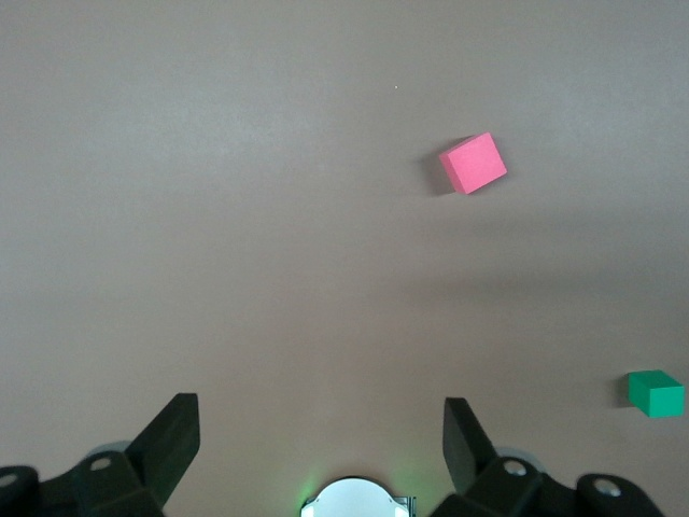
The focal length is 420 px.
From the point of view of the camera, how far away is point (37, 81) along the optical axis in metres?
0.585

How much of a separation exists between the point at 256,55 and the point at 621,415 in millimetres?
792

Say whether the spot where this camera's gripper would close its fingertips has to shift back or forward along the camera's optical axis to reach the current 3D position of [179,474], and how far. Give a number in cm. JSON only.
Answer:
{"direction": "back", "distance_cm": 3.1}

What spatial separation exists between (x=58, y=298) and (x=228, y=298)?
27.4 centimetres

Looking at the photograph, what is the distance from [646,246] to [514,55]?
0.341 metres

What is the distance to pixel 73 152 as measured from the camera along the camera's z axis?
0.606 metres

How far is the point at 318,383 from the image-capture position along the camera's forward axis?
26.72 inches

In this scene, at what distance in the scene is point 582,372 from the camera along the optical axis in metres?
0.662

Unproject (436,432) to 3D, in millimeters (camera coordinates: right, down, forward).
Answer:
(148, 282, 693)

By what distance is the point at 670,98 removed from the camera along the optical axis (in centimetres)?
56.9

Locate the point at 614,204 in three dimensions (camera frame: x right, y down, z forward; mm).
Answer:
(388, -86, 603)

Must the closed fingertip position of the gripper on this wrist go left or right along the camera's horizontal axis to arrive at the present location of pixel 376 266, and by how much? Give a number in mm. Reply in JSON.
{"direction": "right", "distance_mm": 53}

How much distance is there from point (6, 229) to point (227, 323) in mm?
365

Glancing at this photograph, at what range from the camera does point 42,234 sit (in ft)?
2.082

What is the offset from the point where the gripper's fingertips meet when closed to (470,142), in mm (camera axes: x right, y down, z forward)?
(168, -217, 370)

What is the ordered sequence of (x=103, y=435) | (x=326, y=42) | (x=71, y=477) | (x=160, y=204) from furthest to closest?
(x=103, y=435) → (x=160, y=204) → (x=326, y=42) → (x=71, y=477)

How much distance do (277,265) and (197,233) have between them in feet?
0.424

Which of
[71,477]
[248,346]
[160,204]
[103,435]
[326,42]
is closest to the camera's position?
[71,477]

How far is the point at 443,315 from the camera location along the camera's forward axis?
0.647 m

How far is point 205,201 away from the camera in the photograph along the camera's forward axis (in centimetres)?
61.7

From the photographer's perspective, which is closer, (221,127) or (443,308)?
(221,127)

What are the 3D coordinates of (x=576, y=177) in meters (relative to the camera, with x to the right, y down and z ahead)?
(0.329, -0.124, 0.595)

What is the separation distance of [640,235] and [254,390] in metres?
0.641

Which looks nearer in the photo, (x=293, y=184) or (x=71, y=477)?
(x=71, y=477)

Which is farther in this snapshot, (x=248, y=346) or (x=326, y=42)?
(x=248, y=346)

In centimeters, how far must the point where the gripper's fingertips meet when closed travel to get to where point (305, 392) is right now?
54.3

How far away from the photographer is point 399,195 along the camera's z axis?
1.995 ft
